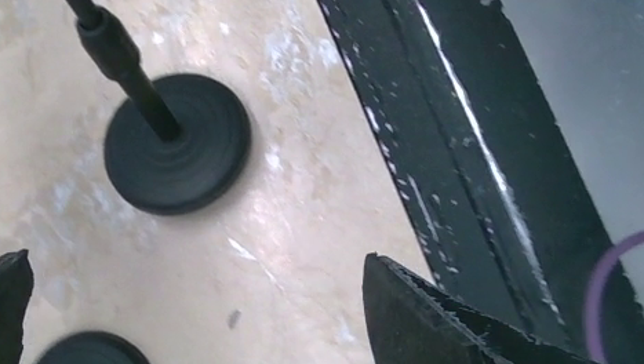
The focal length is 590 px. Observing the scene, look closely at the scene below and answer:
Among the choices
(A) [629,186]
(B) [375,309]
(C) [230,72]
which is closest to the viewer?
(B) [375,309]

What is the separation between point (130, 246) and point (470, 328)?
14.81 inches

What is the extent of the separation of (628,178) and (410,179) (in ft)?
0.439

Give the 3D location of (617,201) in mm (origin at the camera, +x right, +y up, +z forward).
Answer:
(185, -12, 410)

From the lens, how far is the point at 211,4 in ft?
1.475

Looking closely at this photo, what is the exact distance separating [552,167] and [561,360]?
34.3cm

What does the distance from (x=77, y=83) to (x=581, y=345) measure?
404mm

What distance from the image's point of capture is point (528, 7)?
0.424 metres

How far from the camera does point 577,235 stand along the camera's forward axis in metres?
0.409

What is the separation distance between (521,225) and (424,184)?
0.067 m

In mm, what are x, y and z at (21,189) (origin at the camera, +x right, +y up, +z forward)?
(-243, -6, 448)

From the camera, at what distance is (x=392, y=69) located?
0.431m

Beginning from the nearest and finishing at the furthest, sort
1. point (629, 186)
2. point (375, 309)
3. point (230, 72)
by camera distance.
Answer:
point (375, 309) < point (629, 186) < point (230, 72)

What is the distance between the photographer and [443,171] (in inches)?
16.62

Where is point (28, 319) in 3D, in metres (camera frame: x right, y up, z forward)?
(-0.231, -0.109, 0.438)

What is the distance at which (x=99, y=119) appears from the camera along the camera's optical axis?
0.448m

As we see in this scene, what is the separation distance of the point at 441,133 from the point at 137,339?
0.267m

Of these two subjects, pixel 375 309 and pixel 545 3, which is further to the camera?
pixel 545 3

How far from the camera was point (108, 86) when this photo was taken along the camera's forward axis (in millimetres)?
450

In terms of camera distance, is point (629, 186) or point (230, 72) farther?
point (230, 72)

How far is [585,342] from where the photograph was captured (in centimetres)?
40.4

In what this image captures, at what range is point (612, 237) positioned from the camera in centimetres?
40.8
